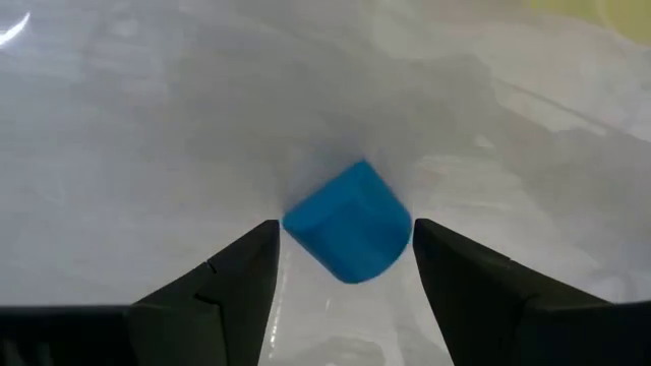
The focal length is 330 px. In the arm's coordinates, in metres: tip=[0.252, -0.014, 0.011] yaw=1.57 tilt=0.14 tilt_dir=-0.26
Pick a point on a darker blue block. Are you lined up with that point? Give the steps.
Darker blue block: pixel (347, 233)
Going straight down, the gripper lands at: (355, 232)
Offset right in the picture ≈ -0.002 m
Offset up in the picture ≈ -0.001 m
Picture right, in the arm's axes = (cos(yaw), sin(yaw)) = (cos(1.57), sin(1.57)) = (0.001, 1.000)
Picture up, in the arm's axes = (-sin(yaw), cos(yaw)) = (-1.000, 0.001)
Move = offset right × picture right + offset up × picture up = -0.002 × (0.001, 1.000) + (-0.001) × (-1.000, 0.001) = (0.001, -0.002) m
Target = tip + move = (0.252, -0.014) + (0.001, -0.002) = (0.253, -0.016) m
Length of the move = √(0.001² + (-0.002)²) = 0.002 m
Lined up (within 0.02 m)? 0.002 < 0.02, so yes
